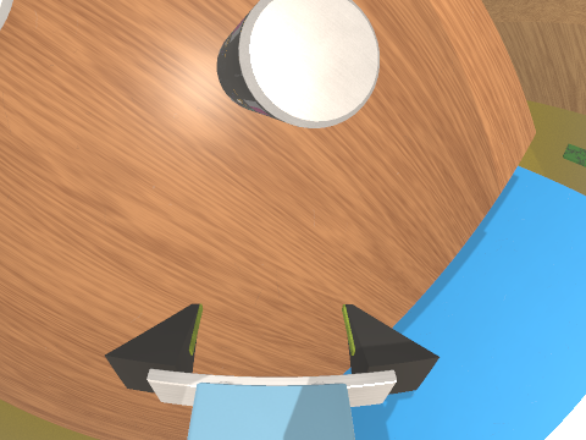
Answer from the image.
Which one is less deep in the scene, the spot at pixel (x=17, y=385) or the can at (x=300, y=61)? the can at (x=300, y=61)
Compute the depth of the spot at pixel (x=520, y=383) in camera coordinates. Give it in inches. 13.0 in
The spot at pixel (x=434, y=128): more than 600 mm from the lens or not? no
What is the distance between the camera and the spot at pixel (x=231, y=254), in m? 0.280 m
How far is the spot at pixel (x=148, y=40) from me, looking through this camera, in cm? 18.1 cm
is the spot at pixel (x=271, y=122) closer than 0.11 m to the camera no
